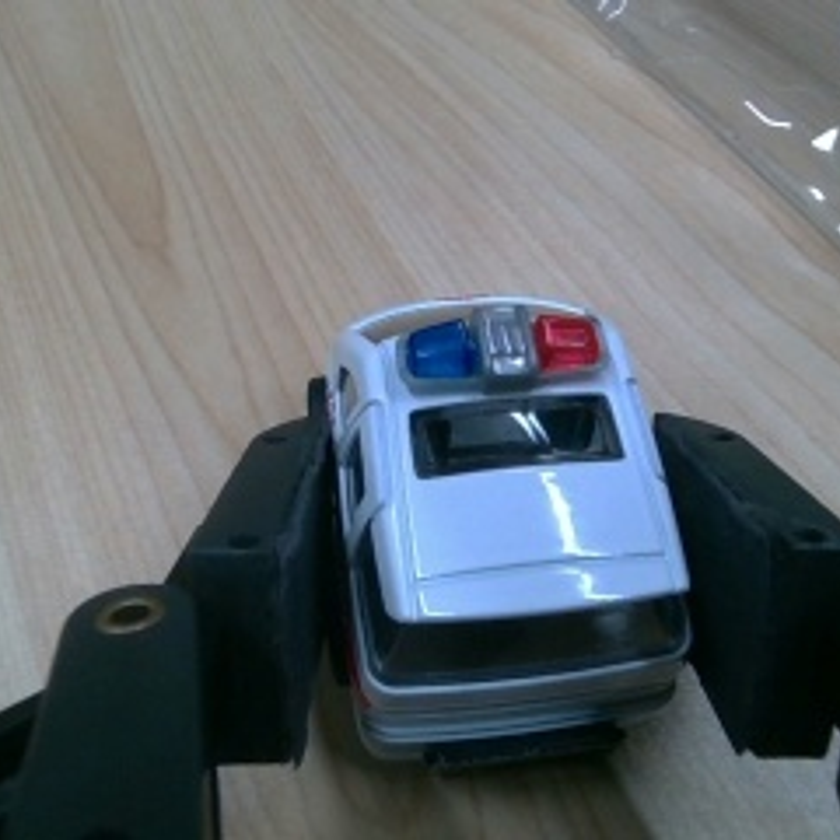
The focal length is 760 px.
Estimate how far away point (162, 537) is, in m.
0.12
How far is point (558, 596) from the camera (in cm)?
6.9
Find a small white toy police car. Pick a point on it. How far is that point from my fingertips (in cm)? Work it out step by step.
Where the fingertips would meet: pixel (489, 464), depth ≈ 11.2 cm
Small white toy police car: pixel (516, 582), depth ≈ 6.9 cm
Forward = object depth − fingertip depth = 6.9 − 11.2 = -4.3 cm
Right of the fingertips ≈ -0.1 cm
Down from the fingertips ≈ 0.8 cm
Straight-line distance = √(forward² + right² + down²) = √((-4.3)² + (-0.1)² + 0.8²) = 4.4 cm
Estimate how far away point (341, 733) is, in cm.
9.9
